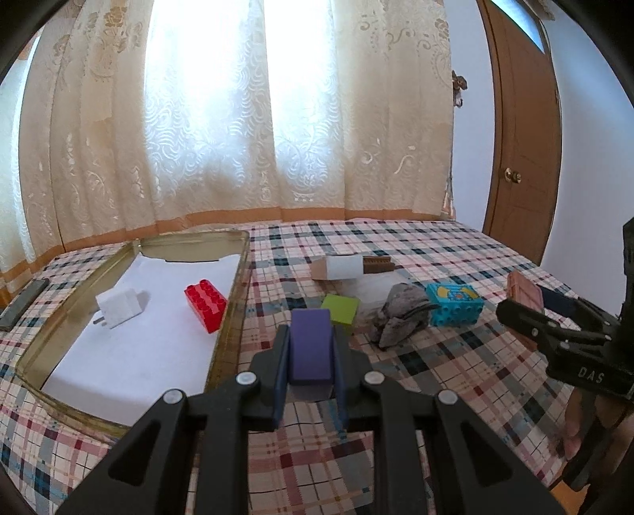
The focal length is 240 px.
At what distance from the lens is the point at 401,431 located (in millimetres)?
51

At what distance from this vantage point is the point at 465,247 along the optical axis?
0.444 meters

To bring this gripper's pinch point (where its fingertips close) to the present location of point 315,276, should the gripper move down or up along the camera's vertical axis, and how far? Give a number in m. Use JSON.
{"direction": "up", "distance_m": 0.028}

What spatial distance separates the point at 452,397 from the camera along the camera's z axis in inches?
2.36

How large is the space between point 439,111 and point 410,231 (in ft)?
1.105

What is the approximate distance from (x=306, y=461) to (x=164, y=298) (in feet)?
0.777

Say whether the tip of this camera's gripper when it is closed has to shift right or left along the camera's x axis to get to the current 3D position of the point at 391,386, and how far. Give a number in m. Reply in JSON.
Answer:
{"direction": "right", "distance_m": 0.027}

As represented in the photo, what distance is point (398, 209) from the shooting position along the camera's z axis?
1.903ft

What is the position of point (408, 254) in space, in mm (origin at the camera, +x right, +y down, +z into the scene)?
(170, -28, 394)

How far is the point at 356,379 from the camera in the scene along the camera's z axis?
3.02 inches

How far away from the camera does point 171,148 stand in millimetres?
381

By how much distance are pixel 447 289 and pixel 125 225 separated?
2.008ft

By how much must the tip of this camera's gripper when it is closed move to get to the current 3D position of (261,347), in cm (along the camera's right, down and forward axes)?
(-4.3, 3.3, 7.5)

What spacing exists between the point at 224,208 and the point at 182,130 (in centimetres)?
19.9

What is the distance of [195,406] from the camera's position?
2.49 inches

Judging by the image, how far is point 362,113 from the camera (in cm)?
43.7

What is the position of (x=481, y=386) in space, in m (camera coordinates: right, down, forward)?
(0.149, 0.101, 0.154)

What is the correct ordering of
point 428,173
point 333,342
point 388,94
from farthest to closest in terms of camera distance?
point 428,173
point 388,94
point 333,342

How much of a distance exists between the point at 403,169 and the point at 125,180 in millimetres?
635

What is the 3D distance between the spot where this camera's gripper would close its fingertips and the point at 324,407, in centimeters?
6.7

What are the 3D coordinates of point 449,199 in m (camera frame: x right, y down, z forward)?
(0.432, -0.223, 0.640)

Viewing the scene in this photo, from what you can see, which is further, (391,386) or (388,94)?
(388,94)

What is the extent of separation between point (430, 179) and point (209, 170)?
538 millimetres

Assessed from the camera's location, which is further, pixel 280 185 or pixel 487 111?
pixel 487 111

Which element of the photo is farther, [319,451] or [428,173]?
[428,173]

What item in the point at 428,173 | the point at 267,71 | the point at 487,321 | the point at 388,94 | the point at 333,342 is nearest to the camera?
the point at 333,342

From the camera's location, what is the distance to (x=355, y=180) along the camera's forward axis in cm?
52.0
